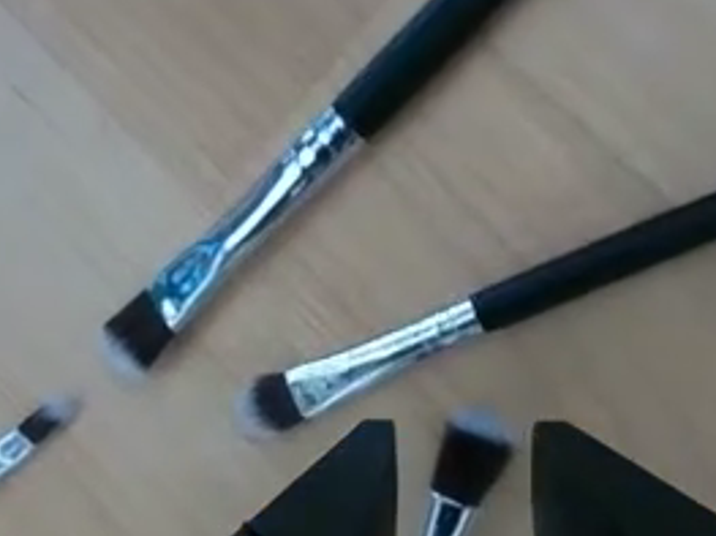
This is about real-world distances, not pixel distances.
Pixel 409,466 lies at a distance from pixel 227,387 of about 3.1 cm.
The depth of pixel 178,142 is 14.1 cm.
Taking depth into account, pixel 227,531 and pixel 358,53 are 7.7 cm apart.
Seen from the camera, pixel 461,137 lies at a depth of 12.9 cm.
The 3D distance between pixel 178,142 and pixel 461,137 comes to 4.5 cm.
